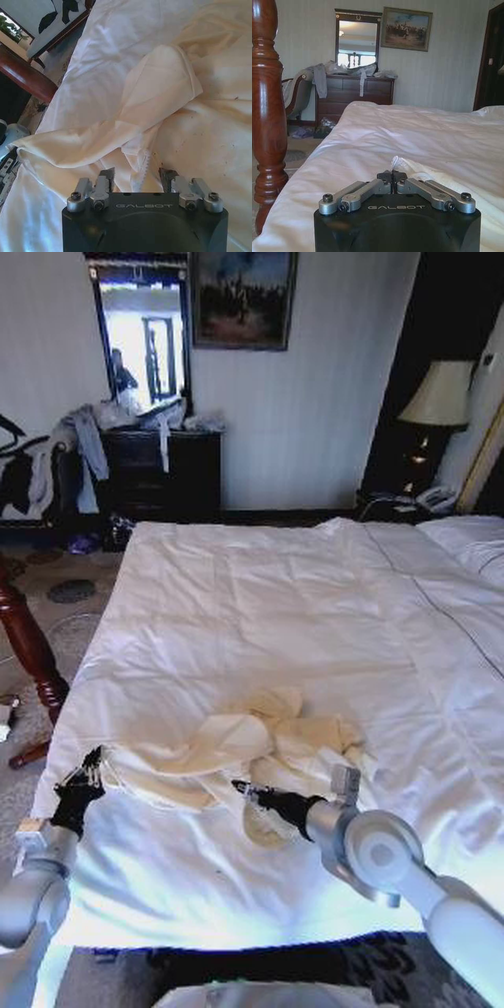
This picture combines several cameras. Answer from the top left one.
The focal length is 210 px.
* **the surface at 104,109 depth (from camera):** 44.8 cm
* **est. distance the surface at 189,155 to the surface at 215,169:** 3.9 cm
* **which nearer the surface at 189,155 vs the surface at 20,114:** the surface at 189,155
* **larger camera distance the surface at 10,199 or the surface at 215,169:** the surface at 10,199
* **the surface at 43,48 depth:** 350.2 cm
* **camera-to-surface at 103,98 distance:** 47.4 cm
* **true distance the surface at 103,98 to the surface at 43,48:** 355.3 cm
